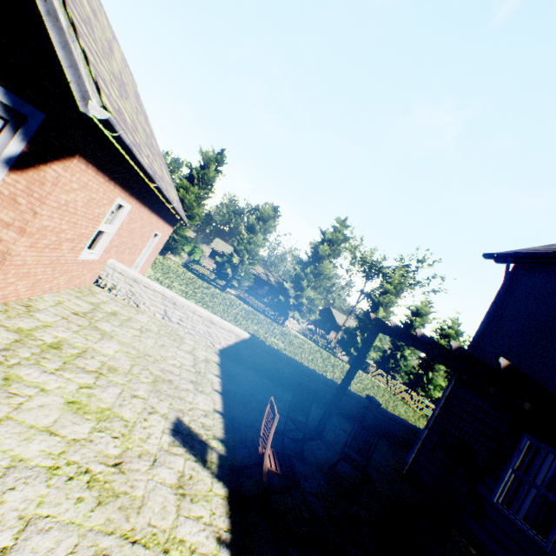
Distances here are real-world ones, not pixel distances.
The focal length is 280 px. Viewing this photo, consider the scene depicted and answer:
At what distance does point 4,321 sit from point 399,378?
37.3m

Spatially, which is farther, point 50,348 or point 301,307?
point 301,307

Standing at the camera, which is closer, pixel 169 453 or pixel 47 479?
pixel 47 479

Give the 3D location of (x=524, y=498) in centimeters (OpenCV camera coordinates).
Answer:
(496, 443, 559)

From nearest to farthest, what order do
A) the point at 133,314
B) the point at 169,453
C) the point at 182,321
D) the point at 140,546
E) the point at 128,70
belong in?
the point at 140,546
the point at 169,453
the point at 133,314
the point at 182,321
the point at 128,70

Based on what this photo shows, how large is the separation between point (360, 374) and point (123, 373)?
1053 inches

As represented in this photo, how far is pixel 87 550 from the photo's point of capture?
206 centimetres

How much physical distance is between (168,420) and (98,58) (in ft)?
18.5

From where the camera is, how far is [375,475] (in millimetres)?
6363

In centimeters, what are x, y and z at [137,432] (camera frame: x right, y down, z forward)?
(-175, 192, 347)

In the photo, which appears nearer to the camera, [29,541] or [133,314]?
[29,541]

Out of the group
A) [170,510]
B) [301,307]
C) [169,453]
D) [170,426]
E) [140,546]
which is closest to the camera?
[140,546]

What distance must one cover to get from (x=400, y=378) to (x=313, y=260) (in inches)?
741

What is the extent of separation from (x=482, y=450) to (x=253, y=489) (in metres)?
5.86

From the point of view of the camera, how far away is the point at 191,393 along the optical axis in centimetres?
515

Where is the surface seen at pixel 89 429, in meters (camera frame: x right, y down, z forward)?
(-2.10, 1.68, 3.09)

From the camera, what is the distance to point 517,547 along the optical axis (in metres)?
5.14

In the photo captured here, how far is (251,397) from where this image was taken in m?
6.56

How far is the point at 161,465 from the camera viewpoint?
3.19 meters

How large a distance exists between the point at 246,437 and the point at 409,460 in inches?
218

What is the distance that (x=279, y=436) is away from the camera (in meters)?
5.50

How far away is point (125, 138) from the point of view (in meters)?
4.07

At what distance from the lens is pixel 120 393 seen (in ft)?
13.0
